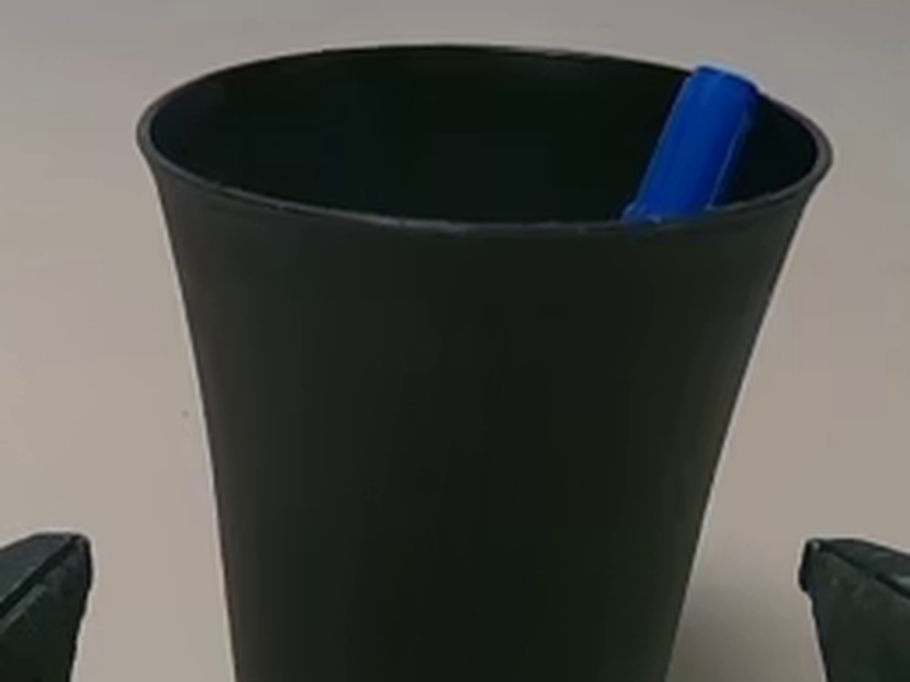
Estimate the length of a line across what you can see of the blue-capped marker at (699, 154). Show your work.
Physical size ~ 1.1 cm
Opposite edges: (658, 136), (734, 170)
Apparent size = sqrt((734 - 658)**2 + (170 - 136)**2) = 83 px
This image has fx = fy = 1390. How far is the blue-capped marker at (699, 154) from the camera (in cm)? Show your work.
Depth = focal length * physical size / apparent size = 1390 * 1.1 / 83 = 18.4 cm
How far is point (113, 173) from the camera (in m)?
0.532
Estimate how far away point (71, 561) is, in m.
0.120
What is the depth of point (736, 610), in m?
0.284
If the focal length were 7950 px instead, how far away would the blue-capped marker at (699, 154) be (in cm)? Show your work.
Depth = focal length * physical size / apparent size = 7950 * 1.1 / 83 = 105.4 cm
